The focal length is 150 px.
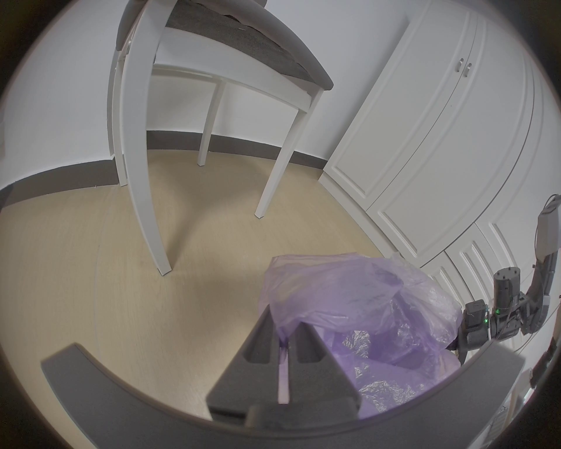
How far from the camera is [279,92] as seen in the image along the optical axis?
19.6cm

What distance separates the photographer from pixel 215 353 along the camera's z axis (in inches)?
8.58

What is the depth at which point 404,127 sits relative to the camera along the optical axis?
51.1 centimetres

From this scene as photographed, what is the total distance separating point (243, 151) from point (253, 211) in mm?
486

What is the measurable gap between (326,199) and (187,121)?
2.735ft

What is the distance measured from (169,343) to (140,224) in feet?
0.71

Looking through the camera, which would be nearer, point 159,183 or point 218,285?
point 218,285

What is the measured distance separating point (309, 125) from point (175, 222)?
0.95 m

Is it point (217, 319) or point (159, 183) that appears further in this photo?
point (159, 183)

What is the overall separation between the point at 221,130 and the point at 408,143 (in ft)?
3.01

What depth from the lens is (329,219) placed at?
2.342 feet

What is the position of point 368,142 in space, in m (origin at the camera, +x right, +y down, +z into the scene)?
(0.477, -0.448, 0.685)

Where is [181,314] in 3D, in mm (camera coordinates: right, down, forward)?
(-194, 175, 239)

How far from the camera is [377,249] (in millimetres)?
727

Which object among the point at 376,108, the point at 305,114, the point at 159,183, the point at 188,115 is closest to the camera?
the point at 305,114

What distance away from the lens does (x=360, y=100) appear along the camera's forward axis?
83.4cm

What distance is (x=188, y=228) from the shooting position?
379mm

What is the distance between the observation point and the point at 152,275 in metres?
0.26

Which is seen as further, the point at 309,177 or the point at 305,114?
the point at 309,177

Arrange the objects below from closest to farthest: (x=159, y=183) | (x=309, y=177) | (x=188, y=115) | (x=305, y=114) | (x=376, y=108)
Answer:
1. (x=305, y=114)
2. (x=159, y=183)
3. (x=188, y=115)
4. (x=376, y=108)
5. (x=309, y=177)

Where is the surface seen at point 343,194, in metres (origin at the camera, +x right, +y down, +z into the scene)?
(0.386, -0.192, 0.873)

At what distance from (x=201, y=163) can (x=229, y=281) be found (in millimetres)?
529

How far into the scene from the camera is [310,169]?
1.13 metres
